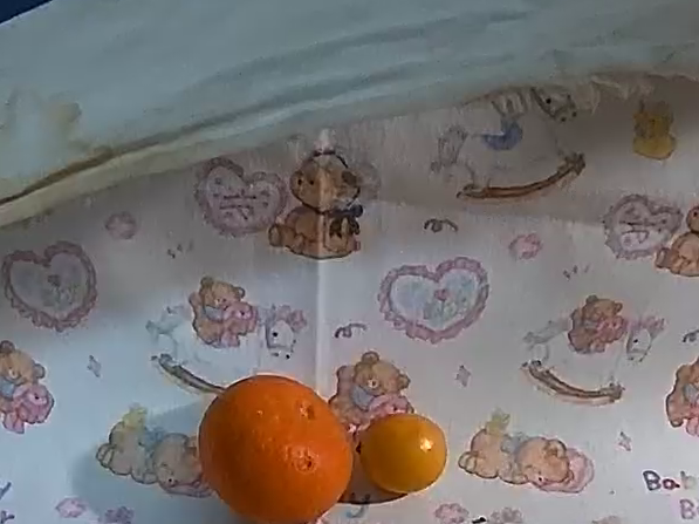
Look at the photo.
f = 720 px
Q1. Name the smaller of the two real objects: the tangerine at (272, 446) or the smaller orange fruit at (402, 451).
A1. the smaller orange fruit

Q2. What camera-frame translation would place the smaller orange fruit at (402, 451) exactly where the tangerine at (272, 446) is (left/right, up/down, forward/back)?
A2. left by 37 millimetres, up by 6 millimetres and back by 28 millimetres

